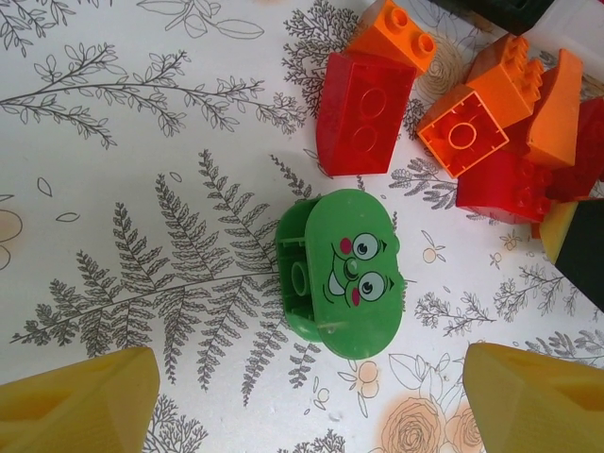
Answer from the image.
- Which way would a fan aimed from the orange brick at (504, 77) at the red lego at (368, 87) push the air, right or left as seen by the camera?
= left
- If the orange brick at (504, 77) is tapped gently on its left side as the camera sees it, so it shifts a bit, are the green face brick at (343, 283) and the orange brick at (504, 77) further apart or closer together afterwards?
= further apart
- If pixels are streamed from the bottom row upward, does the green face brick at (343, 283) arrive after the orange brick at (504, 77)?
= no
